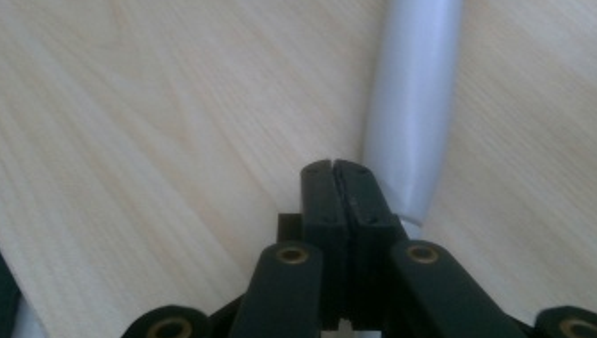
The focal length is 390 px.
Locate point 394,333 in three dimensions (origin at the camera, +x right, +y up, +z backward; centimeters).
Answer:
(1.7, -2.9, -6.7)

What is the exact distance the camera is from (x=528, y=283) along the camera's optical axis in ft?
0.39

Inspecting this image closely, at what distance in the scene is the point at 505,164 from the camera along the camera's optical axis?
131 millimetres

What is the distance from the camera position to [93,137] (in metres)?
0.13

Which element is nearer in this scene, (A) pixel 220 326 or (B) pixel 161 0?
(A) pixel 220 326

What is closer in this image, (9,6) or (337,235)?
(337,235)

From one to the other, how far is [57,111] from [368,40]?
0.11m

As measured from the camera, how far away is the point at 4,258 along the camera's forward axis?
0.11 meters

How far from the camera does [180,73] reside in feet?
0.45

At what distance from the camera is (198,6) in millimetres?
148

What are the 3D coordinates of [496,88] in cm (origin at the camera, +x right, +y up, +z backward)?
(7.2, 3.0, -14.1)

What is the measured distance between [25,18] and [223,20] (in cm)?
7.4

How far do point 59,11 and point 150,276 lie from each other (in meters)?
0.11

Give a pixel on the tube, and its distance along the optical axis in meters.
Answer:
(414, 77), 0.128 meters

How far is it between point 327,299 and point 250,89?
3.32 inches

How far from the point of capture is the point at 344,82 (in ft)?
0.46

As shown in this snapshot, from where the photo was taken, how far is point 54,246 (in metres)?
0.12

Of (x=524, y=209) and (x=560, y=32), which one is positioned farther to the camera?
(x=560, y=32)
